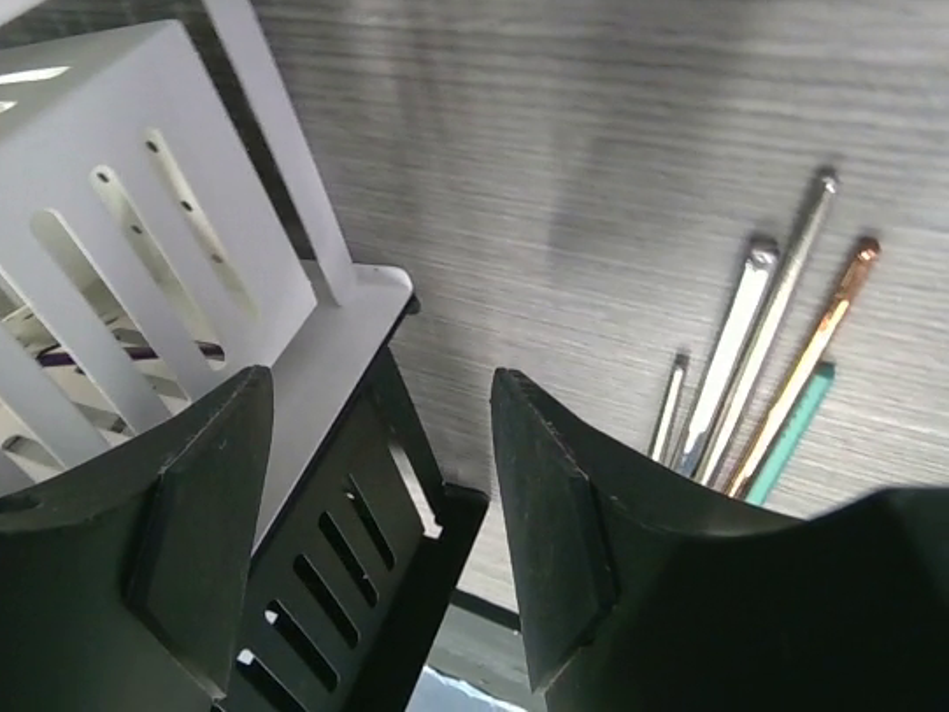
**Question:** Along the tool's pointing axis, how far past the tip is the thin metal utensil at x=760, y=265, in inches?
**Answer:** around 0.5 inches

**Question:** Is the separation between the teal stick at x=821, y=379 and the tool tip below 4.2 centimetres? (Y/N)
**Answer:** N

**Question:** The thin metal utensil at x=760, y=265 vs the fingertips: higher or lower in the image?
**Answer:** higher

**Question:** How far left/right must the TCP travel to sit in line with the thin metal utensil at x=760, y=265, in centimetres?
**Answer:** 7.8 centimetres right

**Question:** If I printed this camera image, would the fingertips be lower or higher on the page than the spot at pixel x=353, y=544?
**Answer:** higher

